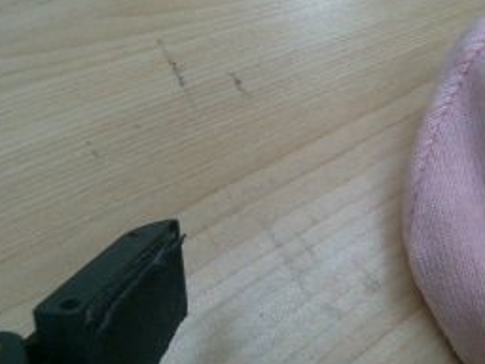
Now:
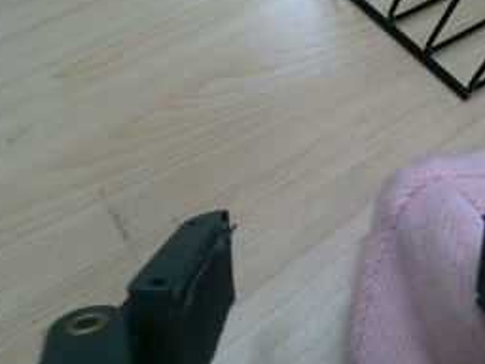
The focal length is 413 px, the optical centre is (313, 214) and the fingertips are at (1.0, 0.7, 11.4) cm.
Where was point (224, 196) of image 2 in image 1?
[282, 59]
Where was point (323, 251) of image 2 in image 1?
[377, 118]
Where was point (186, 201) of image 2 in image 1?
[245, 59]
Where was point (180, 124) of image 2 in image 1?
out of view
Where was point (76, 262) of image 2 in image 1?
[131, 98]
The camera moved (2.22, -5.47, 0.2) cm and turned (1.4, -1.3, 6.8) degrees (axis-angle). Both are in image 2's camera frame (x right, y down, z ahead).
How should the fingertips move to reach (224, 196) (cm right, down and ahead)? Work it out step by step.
In image 1: (282, 59)
Lens distortion: small
Corrected for the turn = (282, 59) rotated by (-1.4, 1.3, -6.8) degrees = (274, 75)
Parallax in y = 75 - 196 = -121 px
Pixels from centre = 75 - 214 = -139 px
Depth = (focal length * move down - pixels from centre * move ahead) / parallax = (413 * (-5.47) - (-139) * 0.2) / (-121) = (-2259.11 - (-27.8)) / (-121) = -2231.31 / (-121) = 18.4 cm
Right of the camera = (x - centre x) * depth / focal length = (224 - 313) * 18.4 / 413 = -4.0 cm
Down from the camera = (y - centre y) * depth / focal length = (196 - 214) * 18.4 / 413 = -0.8 cm
From the fingertips = (right, down, depth) - fingertips = (-4.0, -0.8, 18.4) - (1.0, 0.7, 11.4) = (-5.0, -1.5, 7.0) cm
Between the fingers? no
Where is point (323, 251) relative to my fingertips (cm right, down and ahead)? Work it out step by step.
In image 1: (377, 118)
Lens distortion: small
Corrected for the turn = (377, 118) rotated by (-1.4, 1.3, -6.8) degrees = (375, 121)
Parallax in y = 121 - 251 = -130 px
Pixels from centre = 121 - 214 = -93 px
Depth = (focal length * move down - pixels from centre * move ahead) / parallax = (413 * (-5.47) - (-93) * 0.2) / (-130) = (-2259.11 - (-18.6)) / (-130) = -2240.51 / (-130) = 17.2 cm
Right of the camera = (x - centre x) * depth / focal length = (323 - 313) * 17.2 / 413 = 0.4 cm
Down from the camera = (y - centre y) * depth / focal length = (251 - 214) * 17.2 / 413 = 1.5 cm
From the fingertips = (right, down, depth) - fingertips = (0.4, 1.5, 17.2) - (1.0, 0.7, 11.4) = (-0.6, 0.8, 5.8) cm
Between the fingers? no
